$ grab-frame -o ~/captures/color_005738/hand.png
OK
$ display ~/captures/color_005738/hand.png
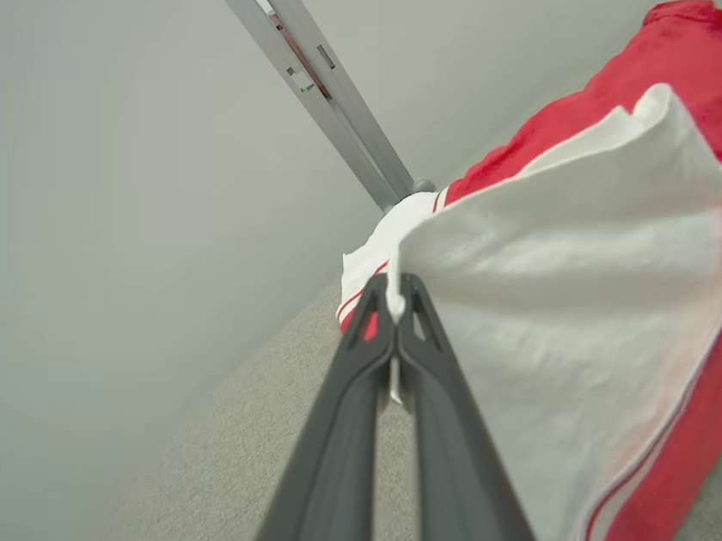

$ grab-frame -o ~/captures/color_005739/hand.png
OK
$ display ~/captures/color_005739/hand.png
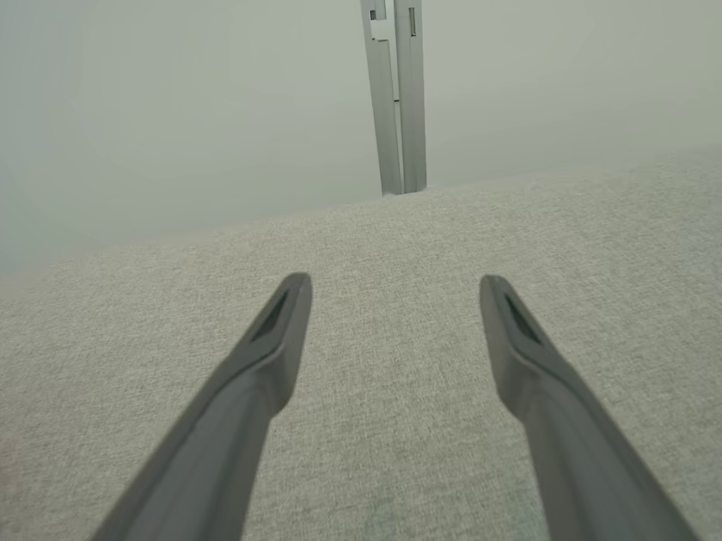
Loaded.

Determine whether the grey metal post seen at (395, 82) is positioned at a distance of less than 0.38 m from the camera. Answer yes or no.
no
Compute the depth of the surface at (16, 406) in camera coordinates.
about 0.211 m
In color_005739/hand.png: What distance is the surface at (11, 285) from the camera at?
about 0.331 m
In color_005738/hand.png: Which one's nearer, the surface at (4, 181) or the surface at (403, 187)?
the surface at (4, 181)
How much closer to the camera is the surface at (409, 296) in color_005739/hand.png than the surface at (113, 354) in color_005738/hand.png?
0.421 m
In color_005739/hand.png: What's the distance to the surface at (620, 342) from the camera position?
about 0.191 m
